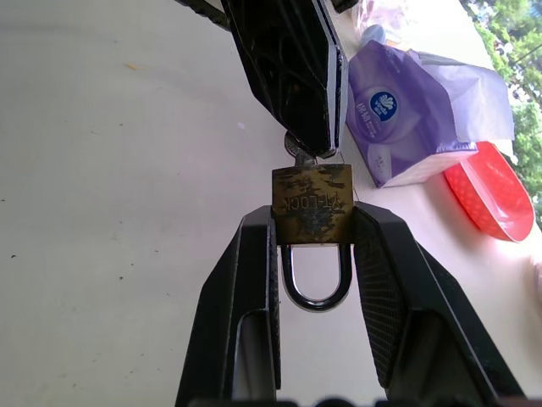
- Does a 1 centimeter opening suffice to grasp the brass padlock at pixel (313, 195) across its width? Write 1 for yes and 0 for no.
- 0
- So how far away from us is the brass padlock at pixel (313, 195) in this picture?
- 9.5 centimeters.
